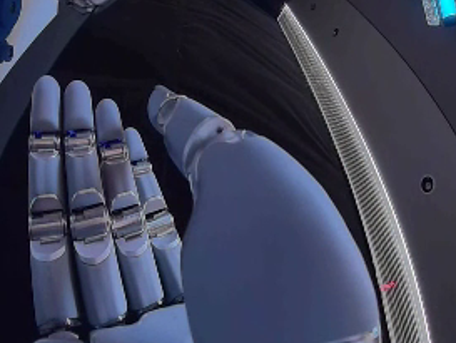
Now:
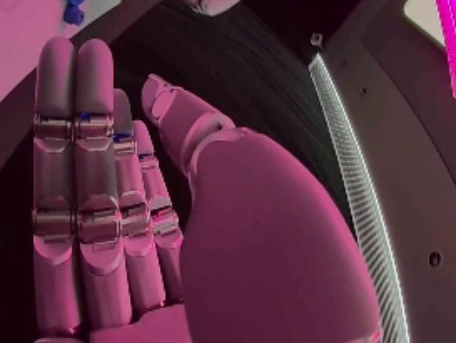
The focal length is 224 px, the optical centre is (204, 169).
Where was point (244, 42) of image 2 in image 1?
[207, 9]
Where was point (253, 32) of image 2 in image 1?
out of view
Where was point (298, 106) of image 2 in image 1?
[271, 61]
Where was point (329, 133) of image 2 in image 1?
[307, 80]
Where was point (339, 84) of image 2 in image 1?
[310, 29]
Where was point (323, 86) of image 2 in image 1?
[294, 35]
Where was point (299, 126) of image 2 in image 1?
[275, 80]
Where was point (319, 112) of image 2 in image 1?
[294, 62]
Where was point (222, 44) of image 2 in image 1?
[184, 17]
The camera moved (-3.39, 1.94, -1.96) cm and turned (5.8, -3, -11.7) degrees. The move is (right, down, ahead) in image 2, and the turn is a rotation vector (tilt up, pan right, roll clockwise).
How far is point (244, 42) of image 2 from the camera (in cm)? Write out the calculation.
Match in image 1: (207, 9)
Lens distortion: too large to triangulate
Depth by eye ≈ 179.4 cm
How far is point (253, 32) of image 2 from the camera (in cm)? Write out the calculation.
Match in image 1: out of view, so can't triangulate
Depth by eye ≈ 208.1 cm
